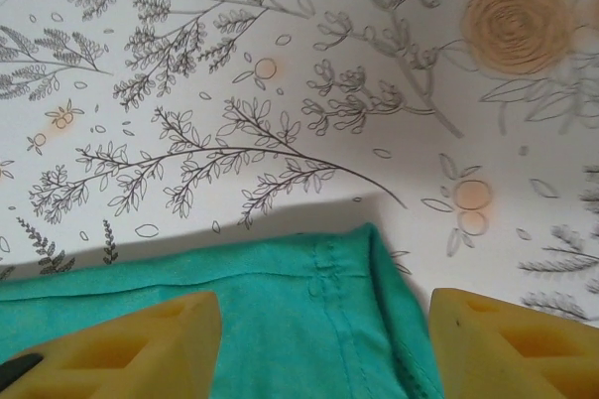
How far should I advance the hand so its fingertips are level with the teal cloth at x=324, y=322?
3.1 cm
